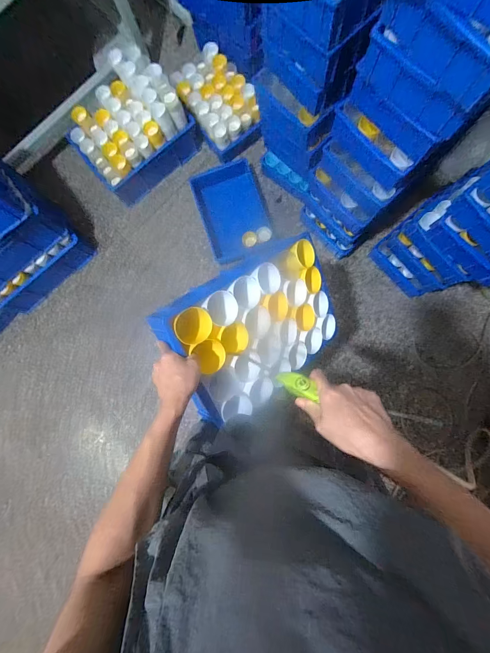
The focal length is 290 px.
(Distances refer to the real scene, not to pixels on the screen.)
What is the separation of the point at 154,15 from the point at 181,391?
2.188 metres

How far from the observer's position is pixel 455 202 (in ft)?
2.792

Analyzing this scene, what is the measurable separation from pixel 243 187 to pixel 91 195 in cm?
75.6

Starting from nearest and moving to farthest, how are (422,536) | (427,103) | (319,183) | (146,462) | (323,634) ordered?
(323,634), (422,536), (146,462), (427,103), (319,183)

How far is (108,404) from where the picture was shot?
4.271ft

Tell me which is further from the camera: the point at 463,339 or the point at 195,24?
the point at 195,24

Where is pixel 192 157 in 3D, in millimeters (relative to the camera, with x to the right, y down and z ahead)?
(-255, -819, 1427)

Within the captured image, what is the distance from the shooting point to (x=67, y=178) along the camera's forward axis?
4.846 ft

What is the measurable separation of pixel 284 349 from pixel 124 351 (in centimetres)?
93.4

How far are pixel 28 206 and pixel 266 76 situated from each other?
0.944 meters

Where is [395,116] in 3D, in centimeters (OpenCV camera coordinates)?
(37.8, -52.6, 73.8)

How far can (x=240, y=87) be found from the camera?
1.308 meters

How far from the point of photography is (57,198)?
160.4cm

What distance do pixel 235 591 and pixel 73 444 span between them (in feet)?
4.590

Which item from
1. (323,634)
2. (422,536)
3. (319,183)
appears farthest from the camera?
(319,183)

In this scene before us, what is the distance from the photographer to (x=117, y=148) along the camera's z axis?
1249 millimetres

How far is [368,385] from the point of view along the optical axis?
48.53 inches

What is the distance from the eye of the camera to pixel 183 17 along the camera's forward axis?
57.35 inches

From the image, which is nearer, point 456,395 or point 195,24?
point 456,395

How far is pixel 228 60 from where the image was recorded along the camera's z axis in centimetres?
137.2

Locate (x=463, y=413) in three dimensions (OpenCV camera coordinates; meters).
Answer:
(0.878, 0.349, 1.185)

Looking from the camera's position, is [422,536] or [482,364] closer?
[422,536]

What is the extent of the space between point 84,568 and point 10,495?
4.776ft
